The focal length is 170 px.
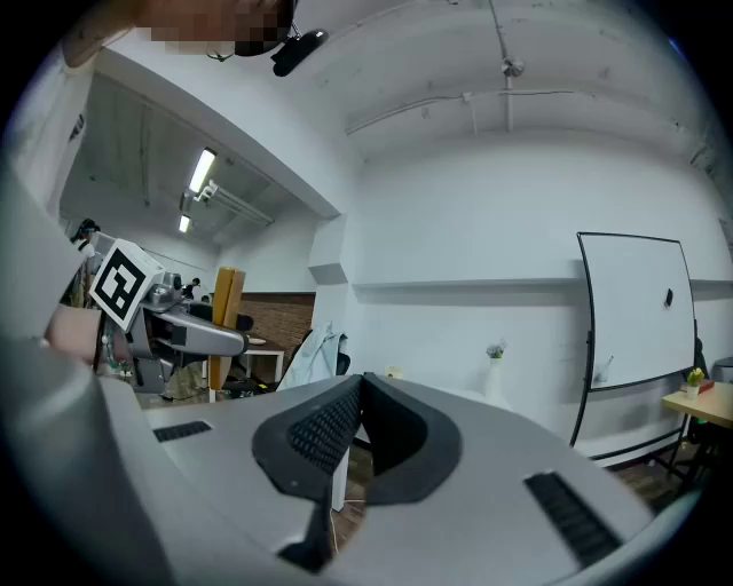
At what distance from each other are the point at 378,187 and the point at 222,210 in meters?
3.92

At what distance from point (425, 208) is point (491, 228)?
56.9 cm

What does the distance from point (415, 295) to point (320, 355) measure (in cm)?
86.4

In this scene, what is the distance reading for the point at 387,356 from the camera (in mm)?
1378

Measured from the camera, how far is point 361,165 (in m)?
1.95

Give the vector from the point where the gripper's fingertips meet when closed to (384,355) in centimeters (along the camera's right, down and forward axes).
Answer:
(14.5, 49.7, 129.0)

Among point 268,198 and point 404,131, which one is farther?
point 268,198

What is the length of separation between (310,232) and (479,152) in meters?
2.15

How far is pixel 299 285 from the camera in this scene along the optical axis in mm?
2007

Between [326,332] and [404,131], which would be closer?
[326,332]

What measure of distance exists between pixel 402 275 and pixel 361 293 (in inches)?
19.73

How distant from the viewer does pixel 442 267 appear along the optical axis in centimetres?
117.8

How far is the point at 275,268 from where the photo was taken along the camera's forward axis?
241.9 centimetres

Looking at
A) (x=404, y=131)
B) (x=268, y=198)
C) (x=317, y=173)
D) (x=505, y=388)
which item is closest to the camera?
(x=505, y=388)

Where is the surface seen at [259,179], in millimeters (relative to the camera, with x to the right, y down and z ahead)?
(-1869, -1916, 2397)

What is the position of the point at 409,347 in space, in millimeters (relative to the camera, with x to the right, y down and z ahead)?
(329, 455, 1311)

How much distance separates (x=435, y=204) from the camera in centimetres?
133.3

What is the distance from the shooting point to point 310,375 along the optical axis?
972mm

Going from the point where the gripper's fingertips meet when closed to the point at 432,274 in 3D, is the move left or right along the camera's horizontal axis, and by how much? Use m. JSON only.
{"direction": "right", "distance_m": 0.474}

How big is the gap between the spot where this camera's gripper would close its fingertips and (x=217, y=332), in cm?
13.6

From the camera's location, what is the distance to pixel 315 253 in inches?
64.74

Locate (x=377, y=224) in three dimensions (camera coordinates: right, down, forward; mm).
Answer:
(91, -621, 1584)

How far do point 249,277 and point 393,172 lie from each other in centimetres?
295.7

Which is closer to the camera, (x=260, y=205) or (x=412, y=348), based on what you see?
(x=412, y=348)

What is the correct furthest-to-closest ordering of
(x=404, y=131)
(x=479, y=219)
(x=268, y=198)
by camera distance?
(x=268, y=198) > (x=404, y=131) > (x=479, y=219)

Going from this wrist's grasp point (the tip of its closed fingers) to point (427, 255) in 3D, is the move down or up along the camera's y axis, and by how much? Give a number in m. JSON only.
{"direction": "up", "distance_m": 0.313}

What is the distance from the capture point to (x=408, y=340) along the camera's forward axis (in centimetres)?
133.0
